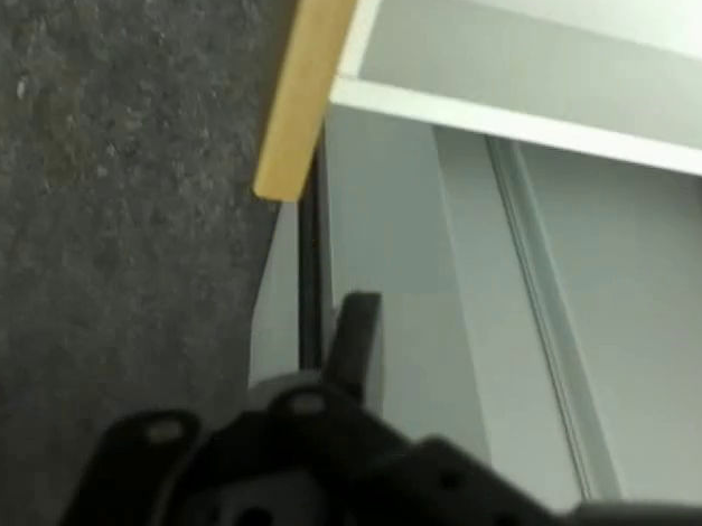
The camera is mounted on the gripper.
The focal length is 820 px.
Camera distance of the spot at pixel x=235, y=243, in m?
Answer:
1.532 meters
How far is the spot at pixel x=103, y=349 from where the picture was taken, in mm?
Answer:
1734 millimeters
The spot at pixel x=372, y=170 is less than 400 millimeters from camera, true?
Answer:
No
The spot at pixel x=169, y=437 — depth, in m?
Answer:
0.110 meters
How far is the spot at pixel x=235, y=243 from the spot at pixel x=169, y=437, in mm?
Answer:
1435 millimeters
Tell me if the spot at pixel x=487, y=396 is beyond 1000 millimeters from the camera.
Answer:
No
